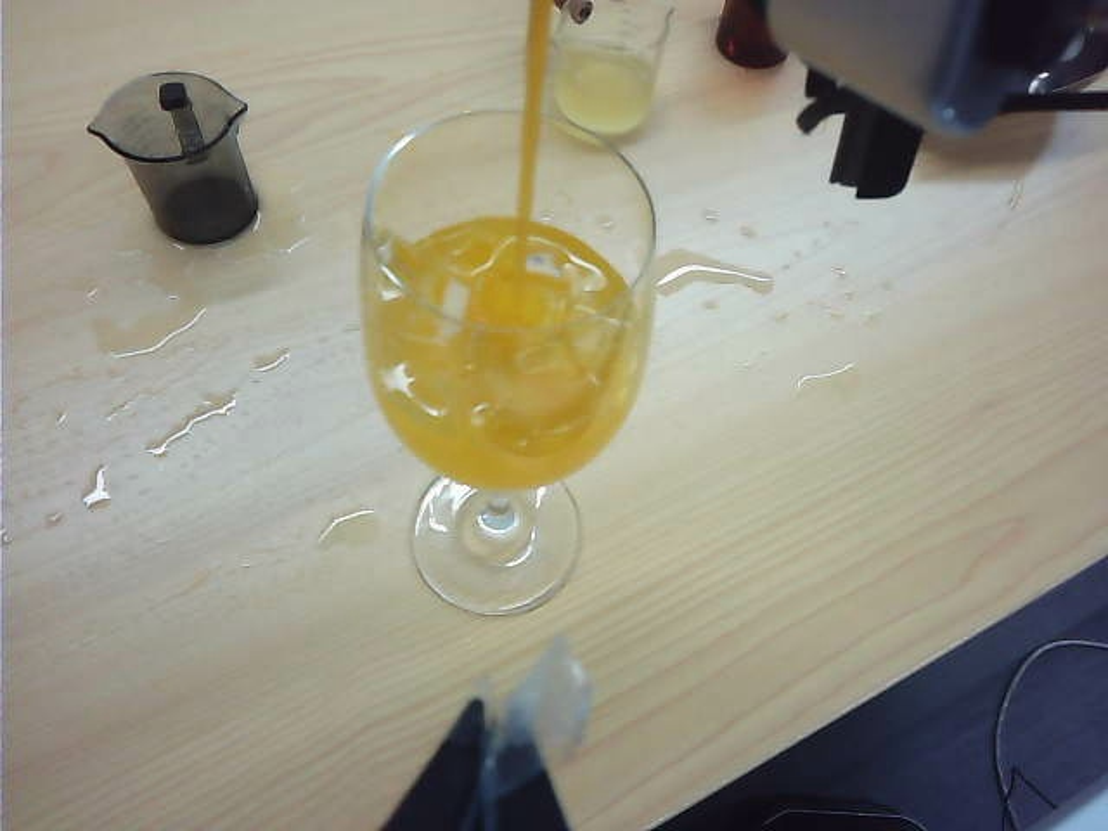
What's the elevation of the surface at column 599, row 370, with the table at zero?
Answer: Its height is 175 mm.
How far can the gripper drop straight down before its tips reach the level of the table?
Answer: The tips are 227 mm up.
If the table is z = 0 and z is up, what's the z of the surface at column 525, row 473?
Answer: Its height is 140 mm.
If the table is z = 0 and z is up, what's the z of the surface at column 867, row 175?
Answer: Its height is 207 mm.
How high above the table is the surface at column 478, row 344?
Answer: Its height is 186 mm.
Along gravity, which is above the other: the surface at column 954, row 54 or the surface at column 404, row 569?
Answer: It's the surface at column 954, row 54.
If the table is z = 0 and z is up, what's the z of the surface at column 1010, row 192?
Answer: Its height is 0 mm.
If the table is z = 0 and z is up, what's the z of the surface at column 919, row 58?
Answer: It's 278 mm up.
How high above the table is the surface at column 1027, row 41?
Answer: It's 281 mm up.
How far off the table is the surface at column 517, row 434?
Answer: Its height is 158 mm.
